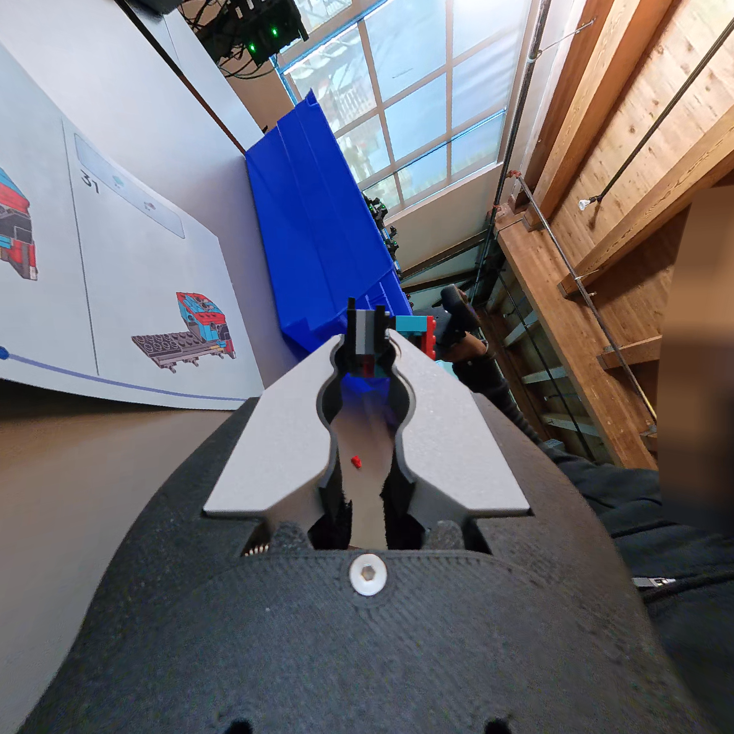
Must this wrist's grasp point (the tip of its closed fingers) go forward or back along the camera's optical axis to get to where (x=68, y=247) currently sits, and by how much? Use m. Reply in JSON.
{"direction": "back", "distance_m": 0.050}

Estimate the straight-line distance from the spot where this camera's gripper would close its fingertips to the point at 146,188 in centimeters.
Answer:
14.3

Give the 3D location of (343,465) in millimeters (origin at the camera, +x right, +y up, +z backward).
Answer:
(-20, -83, -261)

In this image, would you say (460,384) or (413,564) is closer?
(413,564)

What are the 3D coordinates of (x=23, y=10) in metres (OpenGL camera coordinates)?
(-0.153, 0.159, -0.138)

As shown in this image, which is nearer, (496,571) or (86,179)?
(496,571)

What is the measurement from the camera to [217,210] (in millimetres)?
235

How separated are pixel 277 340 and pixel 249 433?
166mm

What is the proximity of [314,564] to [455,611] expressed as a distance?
2.3cm

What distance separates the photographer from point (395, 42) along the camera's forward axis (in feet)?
7.960

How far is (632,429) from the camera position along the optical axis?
4.261 metres

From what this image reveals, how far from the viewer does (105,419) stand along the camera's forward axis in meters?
0.098

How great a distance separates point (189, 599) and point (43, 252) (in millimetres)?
107

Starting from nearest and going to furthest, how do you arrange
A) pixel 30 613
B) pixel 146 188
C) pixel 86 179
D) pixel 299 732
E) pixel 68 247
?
pixel 299 732 < pixel 30 613 < pixel 68 247 < pixel 86 179 < pixel 146 188

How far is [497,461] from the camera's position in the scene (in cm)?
7.4

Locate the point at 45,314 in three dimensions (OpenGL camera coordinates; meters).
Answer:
(-0.089, 0.015, -0.085)

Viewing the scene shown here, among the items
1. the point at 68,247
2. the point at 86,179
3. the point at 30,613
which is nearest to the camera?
the point at 30,613

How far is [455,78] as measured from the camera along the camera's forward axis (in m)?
2.868

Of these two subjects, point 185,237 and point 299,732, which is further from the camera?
point 185,237

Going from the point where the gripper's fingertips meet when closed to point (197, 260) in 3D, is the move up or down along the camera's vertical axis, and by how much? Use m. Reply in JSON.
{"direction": "up", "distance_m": 0.046}

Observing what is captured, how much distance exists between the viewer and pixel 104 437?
3.78 inches

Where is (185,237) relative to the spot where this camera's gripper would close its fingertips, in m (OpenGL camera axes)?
(-0.105, 0.059, -0.026)

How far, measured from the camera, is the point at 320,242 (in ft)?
0.843

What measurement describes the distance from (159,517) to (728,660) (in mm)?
366

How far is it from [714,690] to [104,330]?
0.402m

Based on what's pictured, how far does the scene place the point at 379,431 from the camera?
41.9cm

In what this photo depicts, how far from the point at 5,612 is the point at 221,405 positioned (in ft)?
0.300
